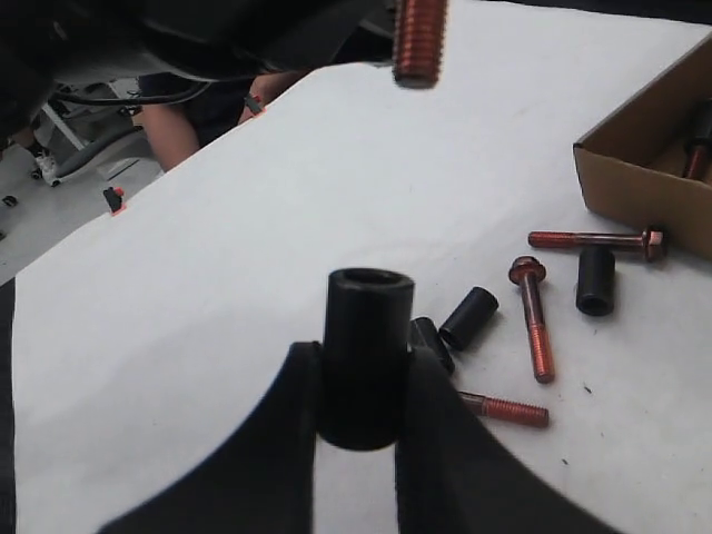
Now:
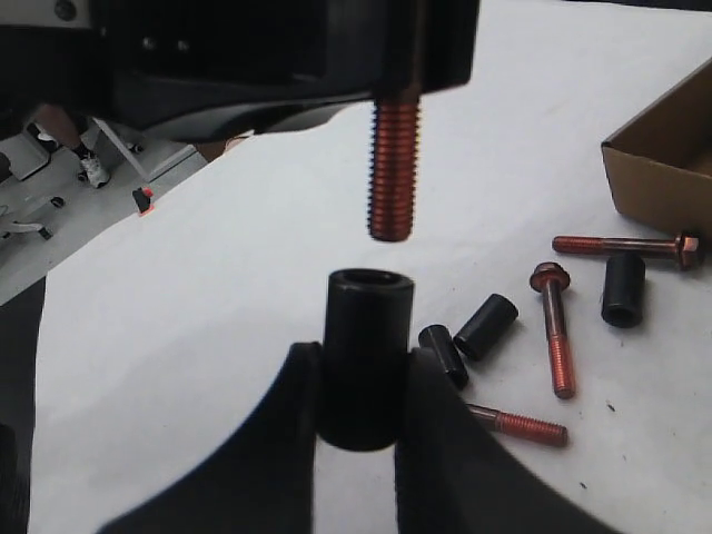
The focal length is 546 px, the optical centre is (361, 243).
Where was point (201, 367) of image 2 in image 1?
[188, 365]
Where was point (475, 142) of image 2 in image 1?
[450, 142]
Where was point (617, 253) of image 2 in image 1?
[589, 247]
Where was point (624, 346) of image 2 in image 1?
[598, 333]
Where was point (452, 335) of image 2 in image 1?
[437, 327]
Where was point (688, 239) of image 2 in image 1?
[653, 233]
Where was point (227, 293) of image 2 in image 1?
[210, 291]
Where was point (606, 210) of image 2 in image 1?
[576, 207]
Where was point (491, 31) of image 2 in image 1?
[461, 34]
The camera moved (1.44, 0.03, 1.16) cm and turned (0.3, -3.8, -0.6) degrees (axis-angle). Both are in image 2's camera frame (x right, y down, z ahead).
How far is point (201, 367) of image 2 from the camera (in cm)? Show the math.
Match in image 1: (188, 365)
Lens distortion: small
With the camera's turn undone = (188, 365) rotated by (-0.3, 3.8, 0.6) degrees = (226, 364)
Shift in x = 226 - 201 = 25 px
Pixels from centre = 226 - 361 = -135 px
Depth = (focal length * move right - pixels from centre * move ahead) / shift = (546 * 1.44 - (-135) * 1.16) / 25 = (786.24 - (-156.6)) / 25 = 942.84 / 25 = 37.7 cm
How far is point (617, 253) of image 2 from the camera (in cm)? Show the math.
Match in image 1: (589, 247)
Lens distortion: small
With the camera's turn undone = (589, 247) rotated by (-0.3, 3.8, 0.6) degrees = (633, 253)
Shift in x = 633 - 617 = 16 px
Pixels from centre = 633 - 361 = 272 px
Depth = (focal length * move right - pixels from centre * move ahead) / shift = (546 * 1.44 - 272 * 1.16) / 16 = (786.24 - 315.52) / 16 = 470.72 / 16 = 29.4 cm
